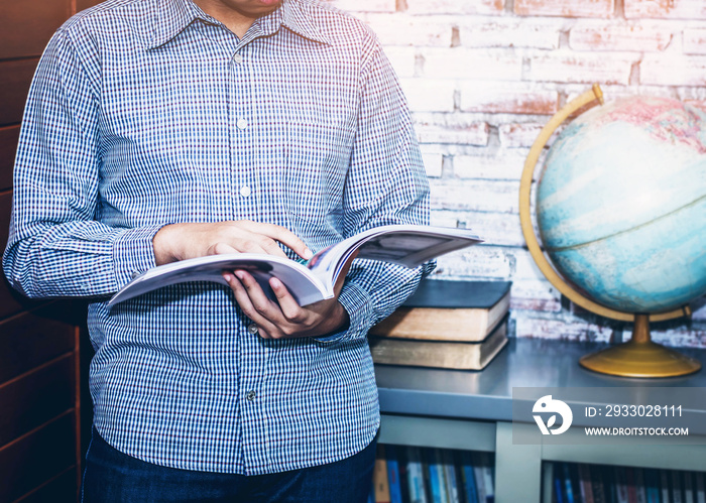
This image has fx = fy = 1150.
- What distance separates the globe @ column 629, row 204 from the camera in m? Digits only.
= 1.58
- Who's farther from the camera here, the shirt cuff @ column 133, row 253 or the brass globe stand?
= brass globe stand
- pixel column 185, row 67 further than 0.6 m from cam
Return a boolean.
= True
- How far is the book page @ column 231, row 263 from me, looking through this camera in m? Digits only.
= 1.21
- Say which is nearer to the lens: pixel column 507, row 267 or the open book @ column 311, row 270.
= open book @ column 311, row 270
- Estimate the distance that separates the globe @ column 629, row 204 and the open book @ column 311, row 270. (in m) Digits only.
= 0.55
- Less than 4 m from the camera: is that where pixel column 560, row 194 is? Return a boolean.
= True
